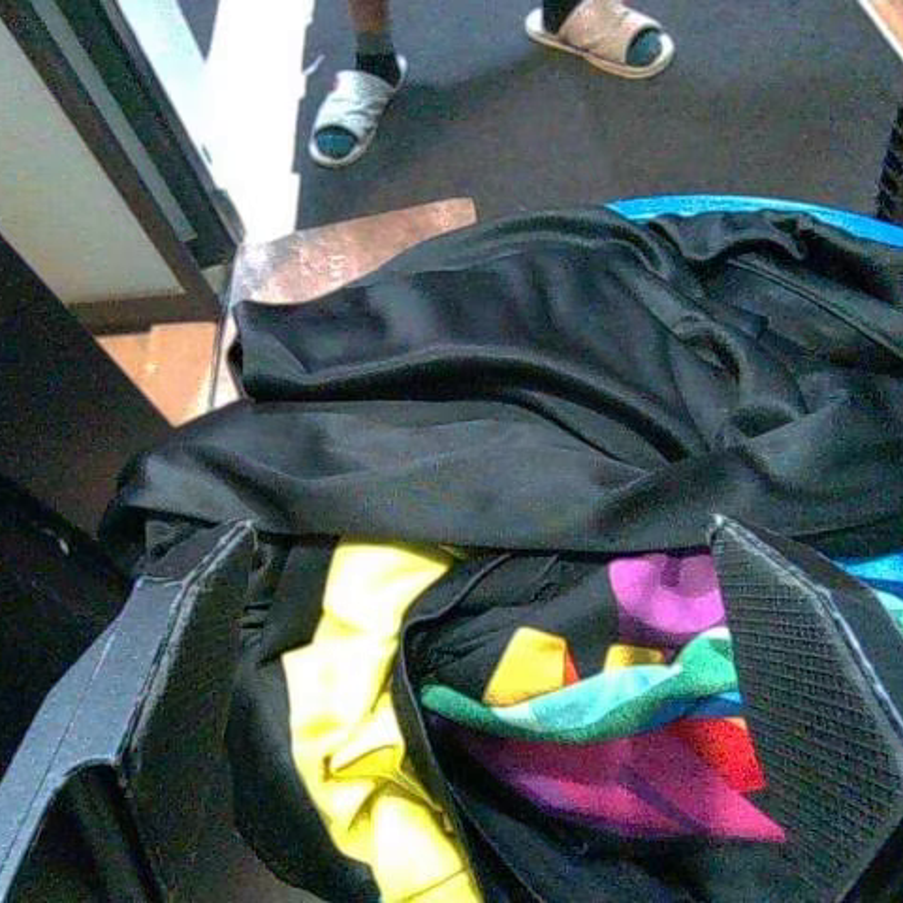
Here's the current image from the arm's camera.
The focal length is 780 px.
1. What's the camera depth reading for the yellow garment at pixel (x=531, y=668) (m)?
0.188 metres.
2. How wide is the yellow garment at pixel (x=531, y=668), so I know how far to open the claw (m)?
0.016 metres.
